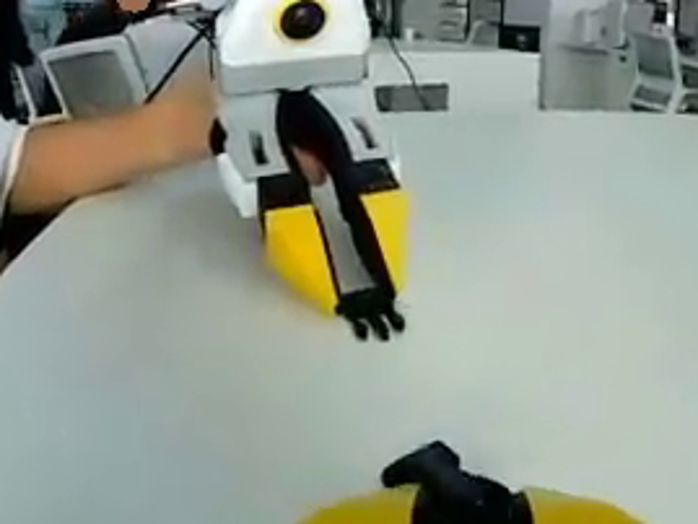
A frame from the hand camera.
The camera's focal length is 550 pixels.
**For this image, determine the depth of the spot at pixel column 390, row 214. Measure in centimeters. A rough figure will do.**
24 cm

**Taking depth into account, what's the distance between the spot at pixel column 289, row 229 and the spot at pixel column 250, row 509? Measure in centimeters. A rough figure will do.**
12 cm

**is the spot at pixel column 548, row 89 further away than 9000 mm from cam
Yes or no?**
no

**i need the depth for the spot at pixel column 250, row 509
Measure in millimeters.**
135 mm

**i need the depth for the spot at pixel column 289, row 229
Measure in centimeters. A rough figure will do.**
23 cm

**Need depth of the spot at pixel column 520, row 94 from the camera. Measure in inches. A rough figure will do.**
80 in

